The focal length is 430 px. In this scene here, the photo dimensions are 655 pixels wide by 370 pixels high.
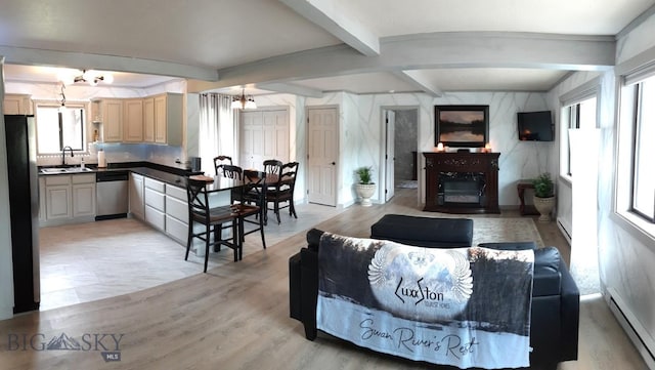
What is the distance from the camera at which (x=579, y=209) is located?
4.02 meters

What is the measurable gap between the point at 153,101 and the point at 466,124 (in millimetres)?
5627

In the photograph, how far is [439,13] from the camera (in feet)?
10.6

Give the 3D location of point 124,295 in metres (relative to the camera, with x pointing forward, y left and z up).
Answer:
(3.95, 1.85, -1.01)

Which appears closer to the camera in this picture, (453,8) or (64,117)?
(453,8)

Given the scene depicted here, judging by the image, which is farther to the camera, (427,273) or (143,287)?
(143,287)

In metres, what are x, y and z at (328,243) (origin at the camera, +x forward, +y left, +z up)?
(2.91, 0.00, -0.39)

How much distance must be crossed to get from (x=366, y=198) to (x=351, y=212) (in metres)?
0.85

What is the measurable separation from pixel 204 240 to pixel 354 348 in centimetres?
240

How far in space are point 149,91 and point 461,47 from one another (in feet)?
19.3

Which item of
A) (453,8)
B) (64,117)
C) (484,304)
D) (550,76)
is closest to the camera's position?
(484,304)

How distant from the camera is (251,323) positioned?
134 inches

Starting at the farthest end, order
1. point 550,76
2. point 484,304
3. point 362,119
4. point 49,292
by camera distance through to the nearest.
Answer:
point 362,119 > point 550,76 > point 49,292 > point 484,304

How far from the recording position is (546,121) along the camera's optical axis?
7410 mm

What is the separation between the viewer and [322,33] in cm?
386

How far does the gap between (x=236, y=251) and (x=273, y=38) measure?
240 cm

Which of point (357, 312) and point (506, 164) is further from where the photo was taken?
point (506, 164)

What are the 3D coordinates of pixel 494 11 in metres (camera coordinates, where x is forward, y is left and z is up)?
(3.17, -1.22, 1.27)

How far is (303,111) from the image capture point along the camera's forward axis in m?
8.73

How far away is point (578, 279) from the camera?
4.02 metres

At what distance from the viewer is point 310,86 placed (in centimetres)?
770

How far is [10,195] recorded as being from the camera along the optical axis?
3.52 metres

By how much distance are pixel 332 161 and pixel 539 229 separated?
3.85 m
